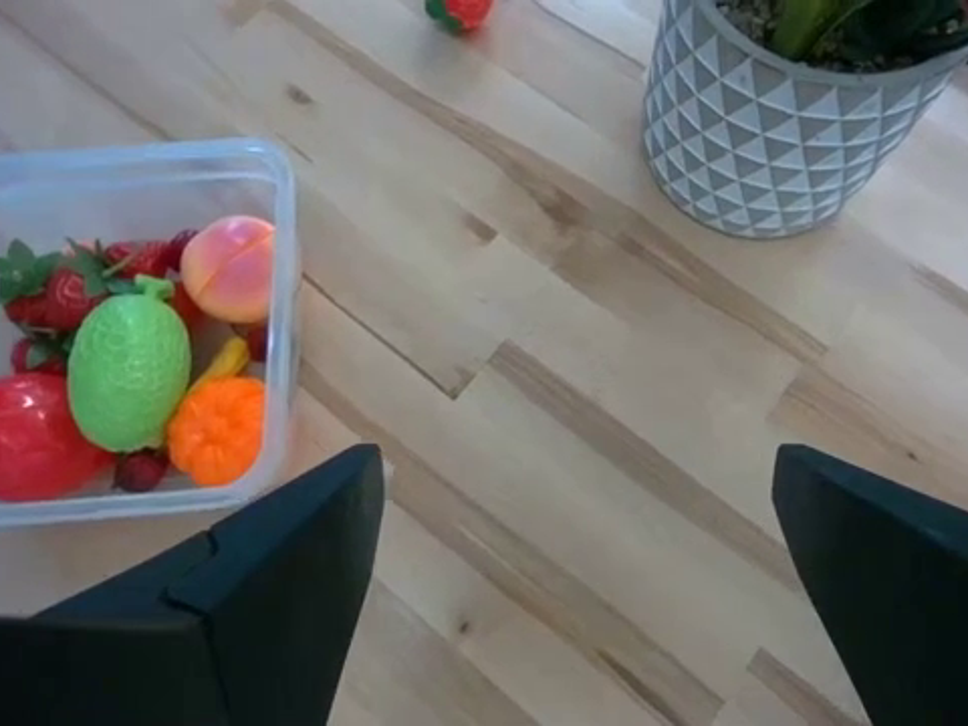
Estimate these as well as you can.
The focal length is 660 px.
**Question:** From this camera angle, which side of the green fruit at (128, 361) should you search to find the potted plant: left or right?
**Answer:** right

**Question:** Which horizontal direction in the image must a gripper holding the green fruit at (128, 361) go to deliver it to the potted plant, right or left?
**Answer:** right

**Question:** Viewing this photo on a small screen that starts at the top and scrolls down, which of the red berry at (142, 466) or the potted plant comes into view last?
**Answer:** the red berry

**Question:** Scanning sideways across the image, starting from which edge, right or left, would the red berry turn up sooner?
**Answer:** left

